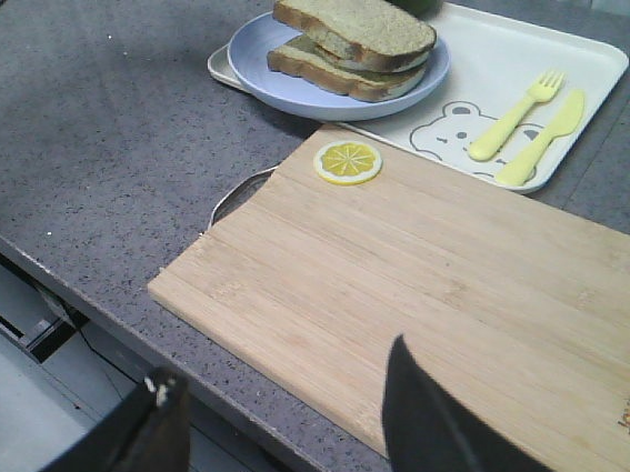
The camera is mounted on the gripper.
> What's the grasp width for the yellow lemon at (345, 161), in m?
0.058 meters.
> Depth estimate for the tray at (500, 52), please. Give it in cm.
59.3 centimeters.
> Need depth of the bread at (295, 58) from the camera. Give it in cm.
56.0 centimeters.
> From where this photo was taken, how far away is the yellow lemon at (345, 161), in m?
0.473 meters.
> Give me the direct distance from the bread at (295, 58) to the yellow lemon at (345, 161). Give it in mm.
153 millimeters.
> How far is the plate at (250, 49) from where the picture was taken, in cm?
59.0 centimeters.
